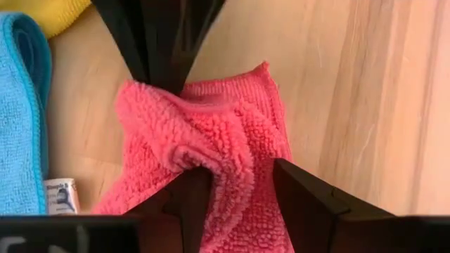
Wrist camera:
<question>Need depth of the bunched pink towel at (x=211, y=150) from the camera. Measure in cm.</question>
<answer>10.3 cm</answer>
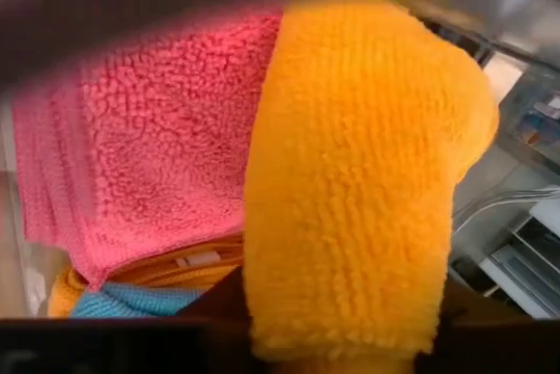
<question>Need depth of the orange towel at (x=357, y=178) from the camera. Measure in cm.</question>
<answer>6.4 cm</answer>
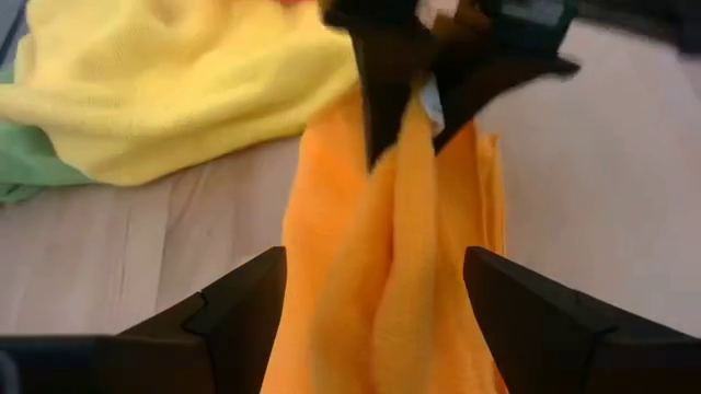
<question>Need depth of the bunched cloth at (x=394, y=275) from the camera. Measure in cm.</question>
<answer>11.0 cm</answer>
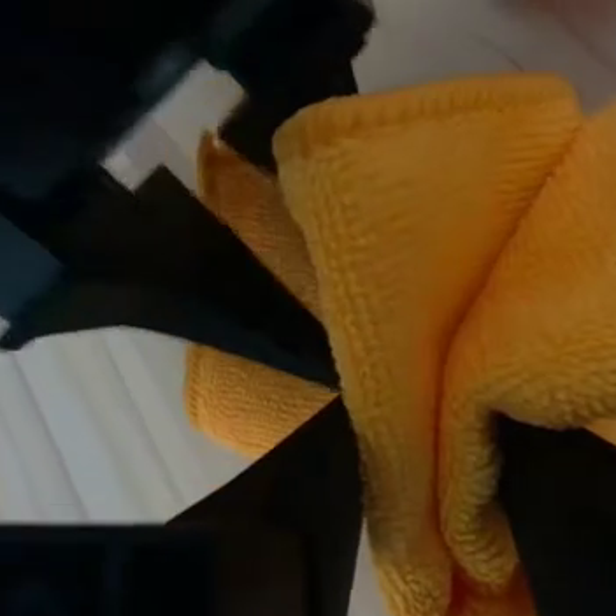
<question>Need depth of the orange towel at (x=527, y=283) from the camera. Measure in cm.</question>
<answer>9.4 cm</answer>
